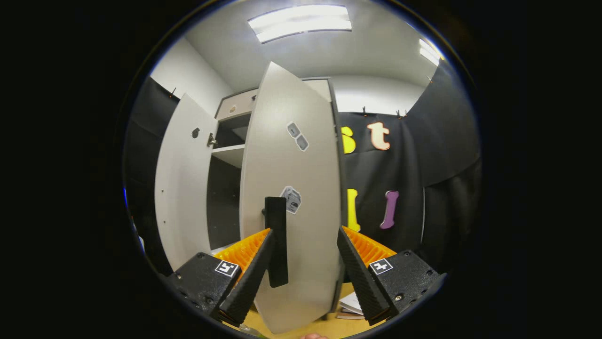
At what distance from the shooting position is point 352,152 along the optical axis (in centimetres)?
82.1

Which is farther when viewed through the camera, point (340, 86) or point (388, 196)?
point (340, 86)

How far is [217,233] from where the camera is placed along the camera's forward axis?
1.618 ft

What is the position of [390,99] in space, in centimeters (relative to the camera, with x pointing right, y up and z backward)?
(87.2, 90.0, -91.6)

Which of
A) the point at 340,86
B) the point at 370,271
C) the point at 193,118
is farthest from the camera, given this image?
the point at 340,86

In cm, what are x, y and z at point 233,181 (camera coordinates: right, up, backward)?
(-34.7, -0.4, -66.5)

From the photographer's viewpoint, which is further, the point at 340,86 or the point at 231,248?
the point at 340,86

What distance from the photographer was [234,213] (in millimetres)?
659

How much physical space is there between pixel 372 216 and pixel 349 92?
1203mm

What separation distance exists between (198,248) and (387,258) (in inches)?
22.71

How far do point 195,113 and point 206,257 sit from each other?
1.819 feet

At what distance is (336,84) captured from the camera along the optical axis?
3.505 feet

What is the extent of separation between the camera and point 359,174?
0.797 meters

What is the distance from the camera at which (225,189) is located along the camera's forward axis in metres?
0.597

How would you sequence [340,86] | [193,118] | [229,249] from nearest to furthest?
[229,249], [193,118], [340,86]

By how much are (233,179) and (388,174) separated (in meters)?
0.906

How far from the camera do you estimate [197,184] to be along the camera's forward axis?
1.377 ft

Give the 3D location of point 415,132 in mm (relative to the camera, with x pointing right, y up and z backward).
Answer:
(863, 416, -725)

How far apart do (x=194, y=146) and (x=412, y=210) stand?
49.92 inches

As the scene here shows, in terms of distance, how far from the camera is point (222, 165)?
1.904 feet

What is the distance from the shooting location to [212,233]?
46.7cm

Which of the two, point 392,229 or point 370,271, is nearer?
point 370,271

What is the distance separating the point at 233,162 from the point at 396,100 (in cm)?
152.3
